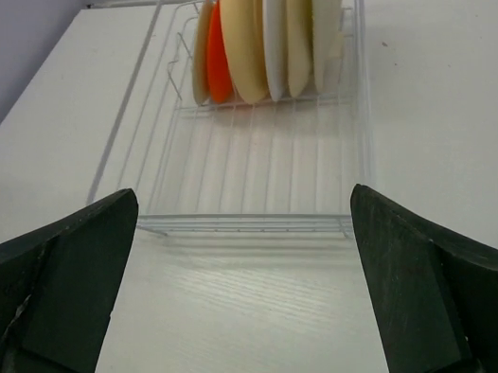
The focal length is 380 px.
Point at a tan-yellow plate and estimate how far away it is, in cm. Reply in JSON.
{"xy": [199, 65], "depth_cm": 48.6}
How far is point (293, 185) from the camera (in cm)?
46.5
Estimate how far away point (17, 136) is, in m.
0.679
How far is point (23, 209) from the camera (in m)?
0.579
